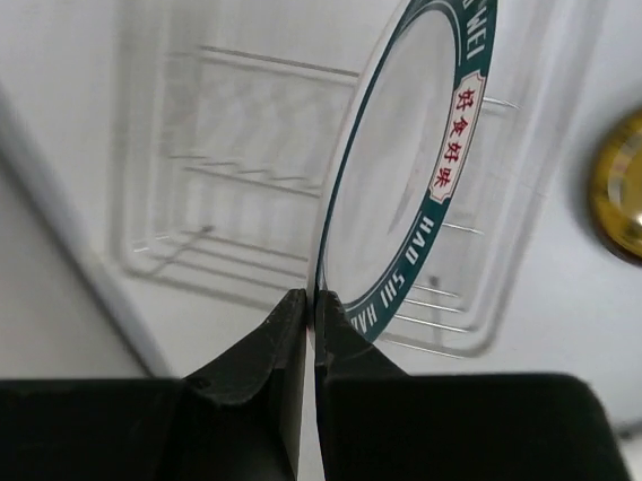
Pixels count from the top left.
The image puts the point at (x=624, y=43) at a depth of 0.352m.
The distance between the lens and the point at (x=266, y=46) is 0.395m.
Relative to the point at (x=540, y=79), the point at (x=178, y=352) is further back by 0.124m.
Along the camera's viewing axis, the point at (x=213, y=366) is 0.085m out.
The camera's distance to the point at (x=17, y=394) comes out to 0.033m.
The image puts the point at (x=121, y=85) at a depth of 0.425m.
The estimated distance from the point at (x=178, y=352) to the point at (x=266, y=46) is 0.332m.
